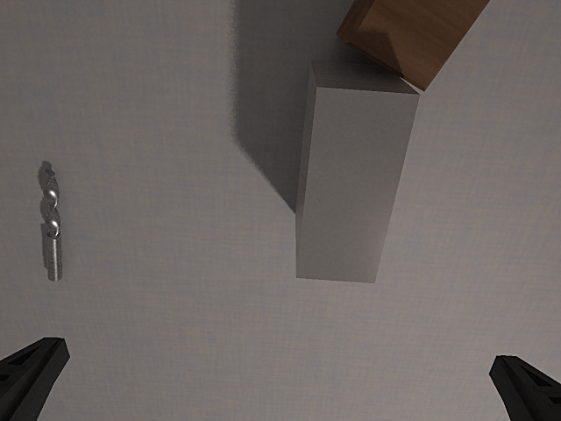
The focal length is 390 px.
Prompt: You're trying to reach the drill bit at column 53, row 228. Move left or right?
Response: Left.

Prompt: Is the block at column 350, row 168 further left than the gripper is? Return a boolean.
Response: False

Prompt: Which vertical way does the arm shift, in its camera's picture, to aim straight at the block at column 350, row 168?
Response: Up.

